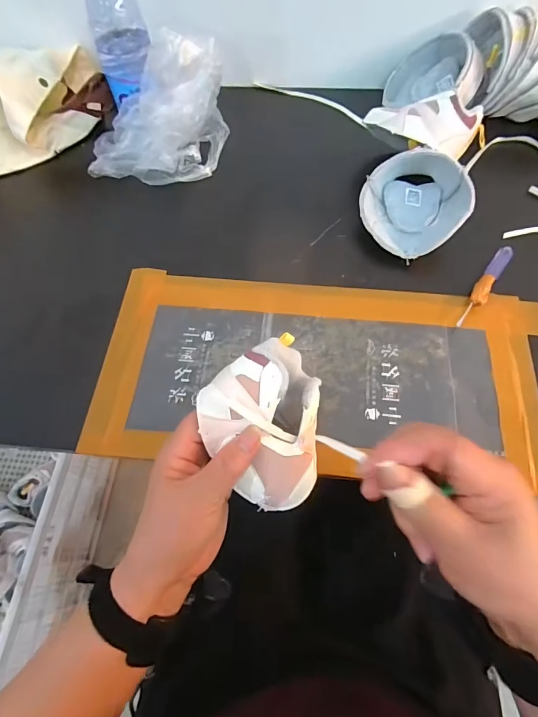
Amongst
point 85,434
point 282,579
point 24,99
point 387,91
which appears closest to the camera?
point 85,434

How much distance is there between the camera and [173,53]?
421mm

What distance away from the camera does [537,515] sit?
202 millimetres

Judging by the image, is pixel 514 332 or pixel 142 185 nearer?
pixel 514 332

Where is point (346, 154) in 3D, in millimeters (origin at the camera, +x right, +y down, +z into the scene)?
(121, -320, 599)

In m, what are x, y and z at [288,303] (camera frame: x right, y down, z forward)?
(0.022, -0.062, 0.427)

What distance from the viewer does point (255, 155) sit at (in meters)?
0.592

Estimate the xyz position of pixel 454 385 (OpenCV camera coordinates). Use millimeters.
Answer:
(183, 26, 377)

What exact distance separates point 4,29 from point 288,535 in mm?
1305

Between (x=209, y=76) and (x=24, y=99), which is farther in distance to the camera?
(x=24, y=99)

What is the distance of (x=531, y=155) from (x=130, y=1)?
54.7 centimetres

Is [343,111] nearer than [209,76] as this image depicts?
No

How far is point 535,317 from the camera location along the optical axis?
1.341ft

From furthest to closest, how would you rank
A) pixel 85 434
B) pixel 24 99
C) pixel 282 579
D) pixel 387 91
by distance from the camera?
1. pixel 387 91
2. pixel 24 99
3. pixel 282 579
4. pixel 85 434

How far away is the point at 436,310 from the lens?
0.413 metres

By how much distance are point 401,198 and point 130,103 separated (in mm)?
362

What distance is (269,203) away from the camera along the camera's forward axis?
61.3 cm

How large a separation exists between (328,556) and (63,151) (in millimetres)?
673

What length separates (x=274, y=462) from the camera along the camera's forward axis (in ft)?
0.945

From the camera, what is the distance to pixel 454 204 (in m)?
0.446

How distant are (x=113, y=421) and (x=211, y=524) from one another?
0.557ft

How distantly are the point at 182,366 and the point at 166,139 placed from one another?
298 mm

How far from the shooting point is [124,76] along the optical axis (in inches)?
20.40
